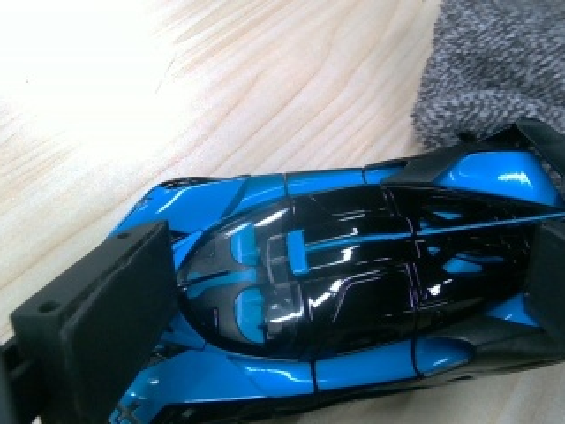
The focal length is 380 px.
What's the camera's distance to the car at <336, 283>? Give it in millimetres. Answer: Maybe 88mm.
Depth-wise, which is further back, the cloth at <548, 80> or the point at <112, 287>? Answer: The more distant is the cloth at <548, 80>.
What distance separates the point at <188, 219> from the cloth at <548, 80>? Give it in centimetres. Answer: I'd say 12.1cm.
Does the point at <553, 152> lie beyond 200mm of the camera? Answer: No
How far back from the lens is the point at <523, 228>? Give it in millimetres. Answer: The camera is 97mm from the point at <523, 228>.
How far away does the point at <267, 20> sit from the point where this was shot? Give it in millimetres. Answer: 194mm or so.
